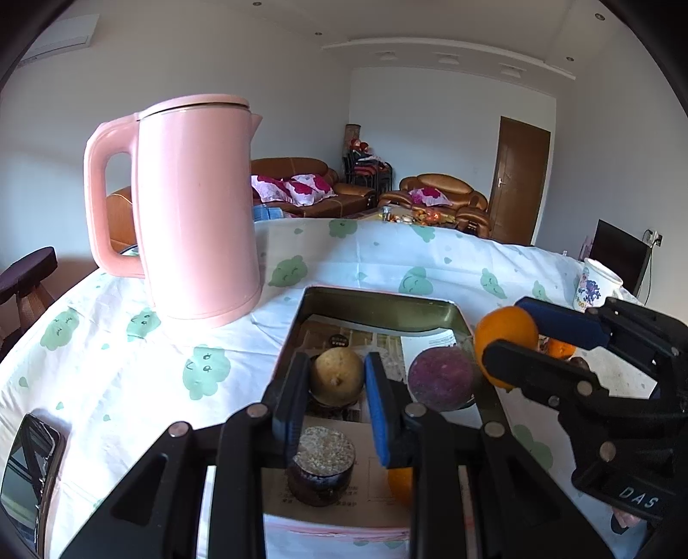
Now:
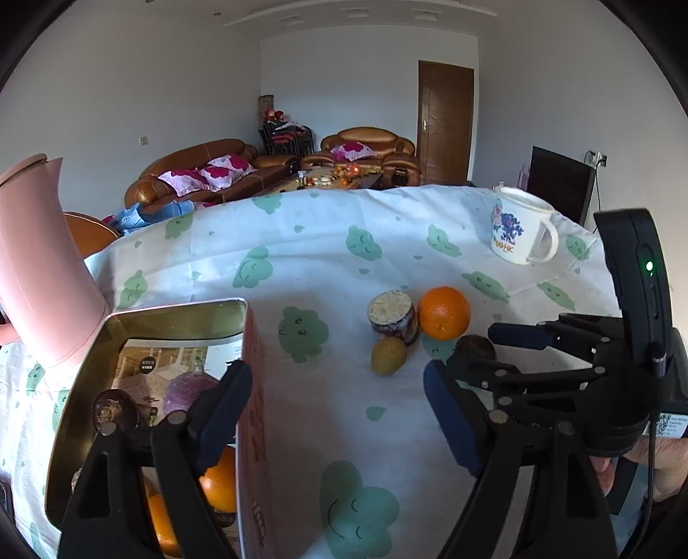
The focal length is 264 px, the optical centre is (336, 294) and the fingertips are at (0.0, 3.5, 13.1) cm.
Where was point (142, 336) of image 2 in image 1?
[328, 314]
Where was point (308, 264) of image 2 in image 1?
[458, 290]
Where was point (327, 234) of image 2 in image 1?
[467, 271]
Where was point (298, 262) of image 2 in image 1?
[450, 287]
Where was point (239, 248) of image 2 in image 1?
[400, 263]
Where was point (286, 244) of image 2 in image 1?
[437, 270]
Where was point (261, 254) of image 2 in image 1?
[421, 273]
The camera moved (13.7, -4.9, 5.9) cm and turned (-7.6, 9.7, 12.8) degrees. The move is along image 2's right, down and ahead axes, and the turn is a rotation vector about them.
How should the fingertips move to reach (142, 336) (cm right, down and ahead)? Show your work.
Same point in image 1: (328, 314)
Lens distortion: too large to triangulate
Depth ≈ 19.9 cm
Right of the camera ≈ -18.6 cm
Down from the camera ≈ 4.1 cm
Offset = (right, down, depth) - fingertips = (-18.6, 4.1, 19.9) - (0.0, 3.5, 13.1) = (-18.6, 0.6, 6.8) cm
Is that point where the fingertips would close? no
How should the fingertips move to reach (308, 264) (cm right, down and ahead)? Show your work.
Same point in image 1: (458, 290)
Lens distortion: too large to triangulate
Depth ≈ 30.6 cm
Right of the camera ≈ -3.4 cm
Down from the camera ≈ -3.5 cm
Offset = (right, down, depth) - fingertips = (-3.4, -3.5, 30.6) - (0.0, 3.5, 13.1) = (-3.4, -7.0, 17.5) cm
Is that point where the fingertips would close? no
